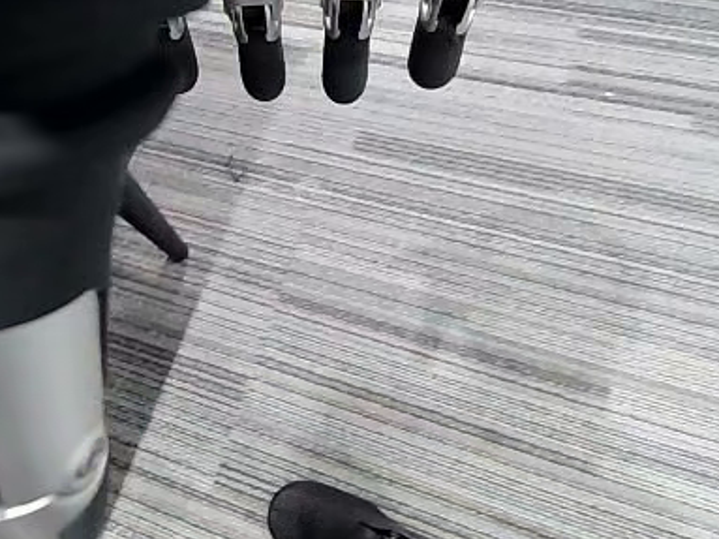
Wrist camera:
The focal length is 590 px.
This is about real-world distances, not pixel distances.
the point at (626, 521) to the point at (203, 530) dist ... 363 millimeters
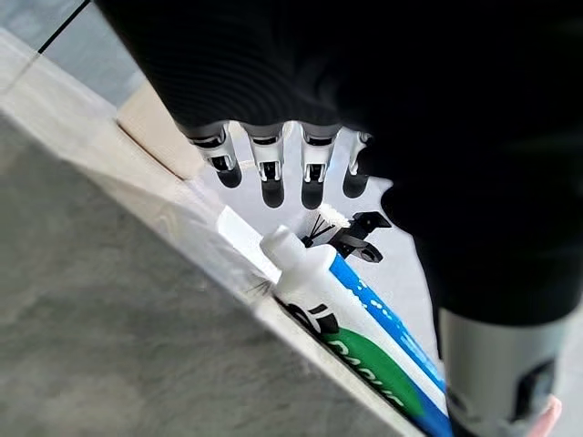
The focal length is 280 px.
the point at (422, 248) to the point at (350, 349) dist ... 110 millimeters
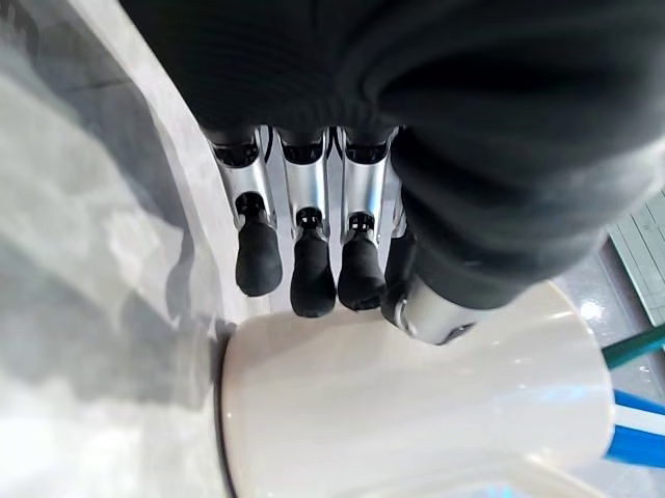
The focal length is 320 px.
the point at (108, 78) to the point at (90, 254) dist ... 61 millimeters
